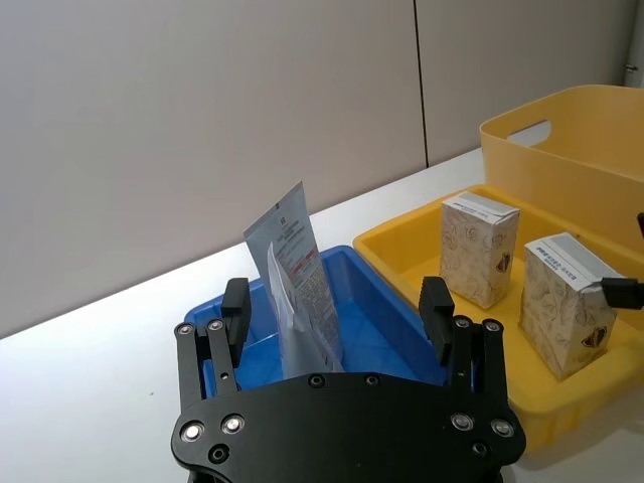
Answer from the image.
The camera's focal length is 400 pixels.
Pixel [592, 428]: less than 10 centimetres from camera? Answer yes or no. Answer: no
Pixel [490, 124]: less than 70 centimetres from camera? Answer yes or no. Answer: yes
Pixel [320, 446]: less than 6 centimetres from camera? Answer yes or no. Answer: no
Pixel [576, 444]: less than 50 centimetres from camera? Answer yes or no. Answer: yes
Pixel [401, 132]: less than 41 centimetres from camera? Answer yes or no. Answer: no
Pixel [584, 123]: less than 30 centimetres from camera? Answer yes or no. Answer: no
